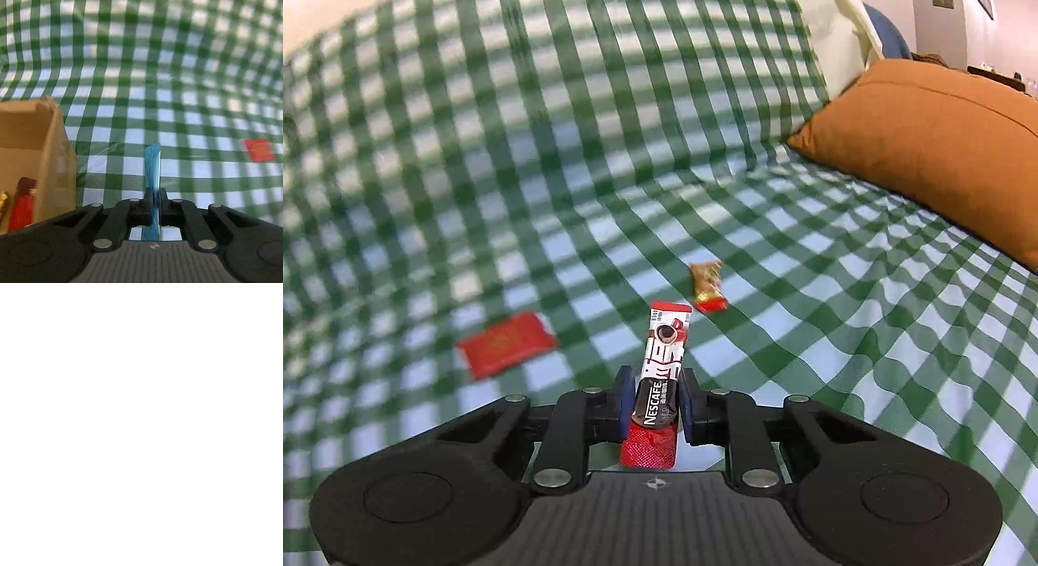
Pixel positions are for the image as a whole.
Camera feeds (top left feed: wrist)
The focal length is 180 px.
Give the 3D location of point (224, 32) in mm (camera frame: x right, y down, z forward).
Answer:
(186, -259, 325)

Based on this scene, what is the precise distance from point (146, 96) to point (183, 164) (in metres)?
0.169

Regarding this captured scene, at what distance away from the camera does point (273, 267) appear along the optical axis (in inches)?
1.34

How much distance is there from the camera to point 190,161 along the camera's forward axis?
302 millimetres

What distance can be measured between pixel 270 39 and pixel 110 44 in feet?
1.330

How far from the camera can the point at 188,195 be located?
269mm

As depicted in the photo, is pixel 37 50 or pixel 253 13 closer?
pixel 253 13

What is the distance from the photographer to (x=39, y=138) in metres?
0.223

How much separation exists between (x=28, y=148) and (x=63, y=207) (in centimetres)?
12.2

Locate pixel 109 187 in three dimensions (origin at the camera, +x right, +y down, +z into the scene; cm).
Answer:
(-5.0, 7.2, 26.7)

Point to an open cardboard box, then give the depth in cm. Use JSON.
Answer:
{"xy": [17, 142], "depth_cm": 23.1}

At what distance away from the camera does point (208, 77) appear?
0.410 meters

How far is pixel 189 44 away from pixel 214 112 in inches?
6.74

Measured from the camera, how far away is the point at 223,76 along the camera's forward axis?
40.7 cm

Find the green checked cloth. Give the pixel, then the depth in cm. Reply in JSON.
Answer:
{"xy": [185, 85], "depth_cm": 39.8}

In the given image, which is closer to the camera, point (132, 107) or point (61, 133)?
point (61, 133)

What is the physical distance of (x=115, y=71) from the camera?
1.289 ft

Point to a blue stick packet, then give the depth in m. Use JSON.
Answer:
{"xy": [152, 168], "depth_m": 0.146}

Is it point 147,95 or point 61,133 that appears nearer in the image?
point 61,133

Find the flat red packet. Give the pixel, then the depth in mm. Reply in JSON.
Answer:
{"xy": [258, 149], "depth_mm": 329}

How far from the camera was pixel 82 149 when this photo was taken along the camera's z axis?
0.984ft
